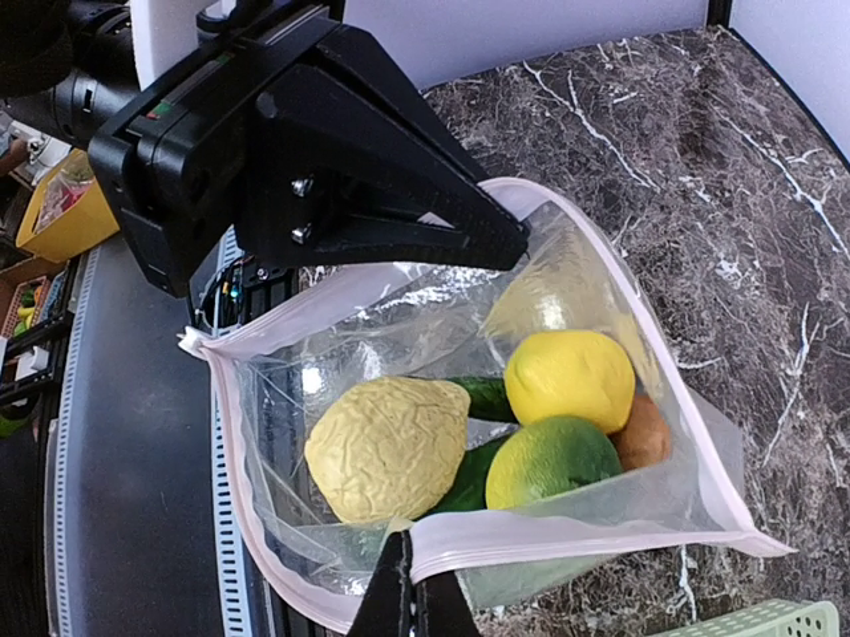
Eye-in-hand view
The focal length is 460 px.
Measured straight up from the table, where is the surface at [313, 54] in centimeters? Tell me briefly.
The surface at [313, 54] is 34.7 centimeters above the table.

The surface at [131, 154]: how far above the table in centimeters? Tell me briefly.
Relative to the table, the height of the surface at [131, 154] is 36.6 centimeters.

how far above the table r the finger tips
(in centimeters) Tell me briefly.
The tool tip's height over the table is 30.2 centimeters.

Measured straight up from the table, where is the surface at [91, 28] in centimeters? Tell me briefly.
Measured up from the table, the surface at [91, 28] is at 38.4 centimeters.

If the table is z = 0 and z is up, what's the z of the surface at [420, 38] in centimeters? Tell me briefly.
Relative to the table, the height of the surface at [420, 38] is 6.2 centimeters.

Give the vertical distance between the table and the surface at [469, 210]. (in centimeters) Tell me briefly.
Relative to the table, the height of the surface at [469, 210] is 31.1 centimeters.

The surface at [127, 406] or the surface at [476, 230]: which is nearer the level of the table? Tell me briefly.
The one that's lower is the surface at [127, 406].

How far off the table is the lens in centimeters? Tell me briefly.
The camera is 40.3 centimeters above the table.

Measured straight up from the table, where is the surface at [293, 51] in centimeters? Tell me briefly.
Measured up from the table, the surface at [293, 51] is at 35.2 centimeters.

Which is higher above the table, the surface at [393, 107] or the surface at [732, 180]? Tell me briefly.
Of the surface at [393, 107] and the surface at [732, 180], the surface at [393, 107] is higher.

